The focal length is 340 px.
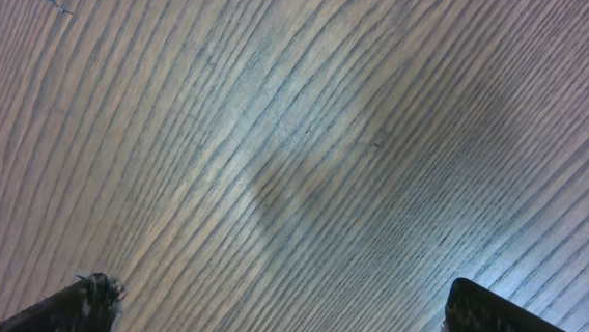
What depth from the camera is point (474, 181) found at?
0.601 ft

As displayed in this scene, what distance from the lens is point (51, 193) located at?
222 millimetres

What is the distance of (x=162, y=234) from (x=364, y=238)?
0.127 meters

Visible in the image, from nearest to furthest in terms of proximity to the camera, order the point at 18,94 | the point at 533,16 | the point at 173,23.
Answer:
the point at 533,16
the point at 173,23
the point at 18,94

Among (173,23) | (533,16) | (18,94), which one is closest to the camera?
(533,16)

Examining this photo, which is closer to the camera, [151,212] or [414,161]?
[414,161]

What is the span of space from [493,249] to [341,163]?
0.096m

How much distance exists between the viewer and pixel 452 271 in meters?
0.192

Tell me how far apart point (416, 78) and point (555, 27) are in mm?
68

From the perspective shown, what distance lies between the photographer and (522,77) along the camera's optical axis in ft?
0.567

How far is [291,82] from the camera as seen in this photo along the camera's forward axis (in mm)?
189

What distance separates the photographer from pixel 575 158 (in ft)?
0.573

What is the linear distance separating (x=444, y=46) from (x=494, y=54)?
25mm

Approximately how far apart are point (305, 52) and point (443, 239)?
0.129m

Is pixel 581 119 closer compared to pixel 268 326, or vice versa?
pixel 581 119

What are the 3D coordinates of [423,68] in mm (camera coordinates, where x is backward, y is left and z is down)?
(-179, -68, -51)

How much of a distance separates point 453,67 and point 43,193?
10.54 inches

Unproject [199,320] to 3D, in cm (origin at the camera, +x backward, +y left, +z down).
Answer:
(-21.9, 6.3, 10.2)

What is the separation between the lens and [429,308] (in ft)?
0.644

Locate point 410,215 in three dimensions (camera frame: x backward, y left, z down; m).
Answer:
(-0.190, -0.065, 0.028)

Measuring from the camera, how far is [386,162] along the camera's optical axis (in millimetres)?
188

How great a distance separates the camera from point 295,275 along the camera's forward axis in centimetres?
20.5

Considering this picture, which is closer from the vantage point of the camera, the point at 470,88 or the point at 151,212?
the point at 470,88
